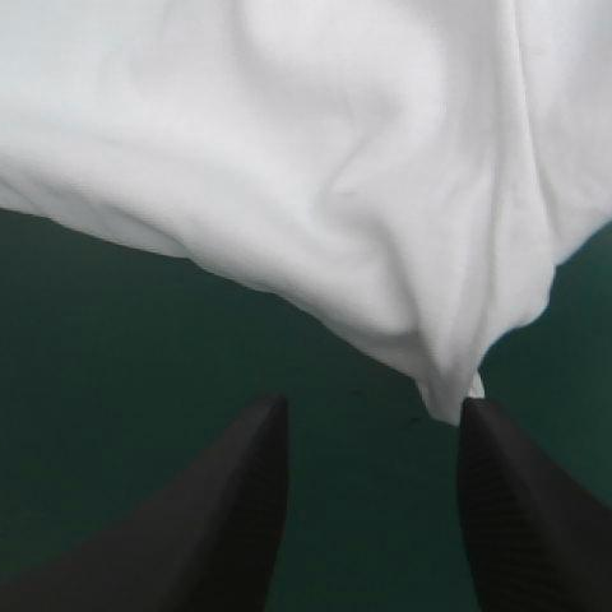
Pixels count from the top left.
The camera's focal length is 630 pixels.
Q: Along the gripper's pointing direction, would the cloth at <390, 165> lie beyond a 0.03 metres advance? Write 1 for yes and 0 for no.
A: 1
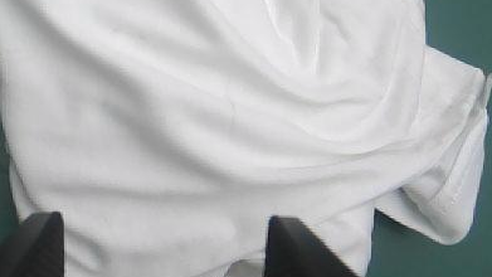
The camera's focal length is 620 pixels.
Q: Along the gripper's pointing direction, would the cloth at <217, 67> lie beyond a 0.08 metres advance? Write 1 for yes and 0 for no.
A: 1
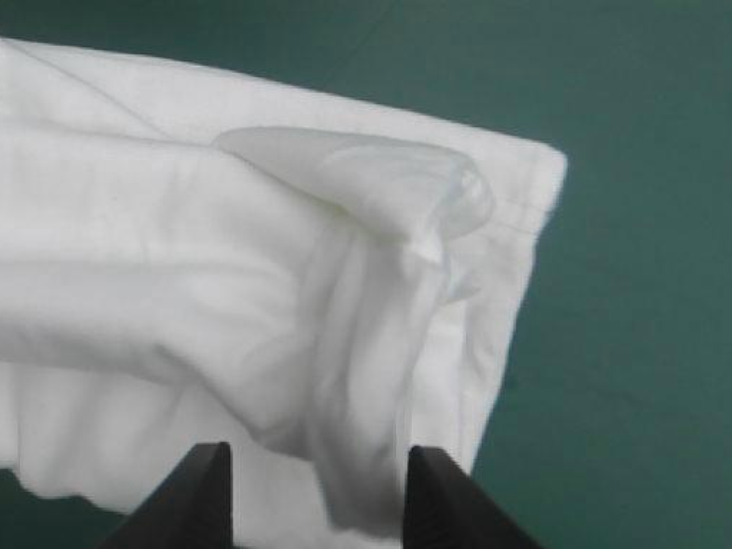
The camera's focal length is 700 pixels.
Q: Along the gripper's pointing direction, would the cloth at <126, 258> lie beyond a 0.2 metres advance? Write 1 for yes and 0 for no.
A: 0
